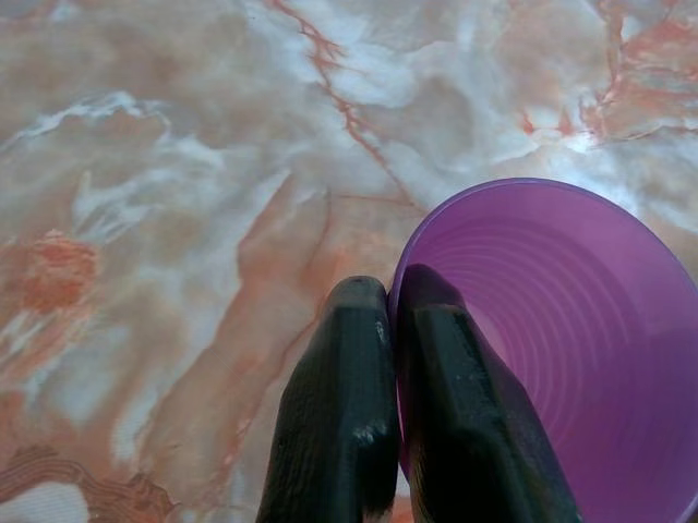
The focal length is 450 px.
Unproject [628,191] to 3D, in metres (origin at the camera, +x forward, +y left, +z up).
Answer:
(0.230, -0.145, 0.038)

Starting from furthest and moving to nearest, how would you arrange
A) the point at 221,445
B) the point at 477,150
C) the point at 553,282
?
the point at 477,150
the point at 221,445
the point at 553,282

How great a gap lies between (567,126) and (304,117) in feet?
0.49

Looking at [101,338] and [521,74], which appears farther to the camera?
[521,74]

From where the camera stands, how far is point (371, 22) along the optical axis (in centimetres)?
28.6

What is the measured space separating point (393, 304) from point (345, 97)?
0.20m

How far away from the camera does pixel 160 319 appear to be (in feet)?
0.63

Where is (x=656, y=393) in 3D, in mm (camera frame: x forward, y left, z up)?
(103, -71, -31)

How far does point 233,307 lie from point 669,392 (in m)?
0.16

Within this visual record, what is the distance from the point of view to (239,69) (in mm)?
264

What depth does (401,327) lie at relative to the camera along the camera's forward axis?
7.7 cm

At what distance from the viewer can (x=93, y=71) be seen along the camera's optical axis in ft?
0.86

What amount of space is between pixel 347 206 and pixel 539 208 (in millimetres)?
119

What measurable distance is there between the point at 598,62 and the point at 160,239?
0.912 feet

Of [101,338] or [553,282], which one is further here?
[101,338]

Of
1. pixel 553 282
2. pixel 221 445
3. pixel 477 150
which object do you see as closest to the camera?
pixel 553 282

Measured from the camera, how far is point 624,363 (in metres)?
0.11

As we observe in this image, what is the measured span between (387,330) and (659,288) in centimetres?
7.8

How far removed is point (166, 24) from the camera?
0.924 ft

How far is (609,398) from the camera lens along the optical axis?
11.2 centimetres

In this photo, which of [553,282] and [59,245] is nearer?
[553,282]

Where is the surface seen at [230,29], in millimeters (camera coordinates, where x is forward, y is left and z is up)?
(280, 78, 149)

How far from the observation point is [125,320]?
0.19 meters
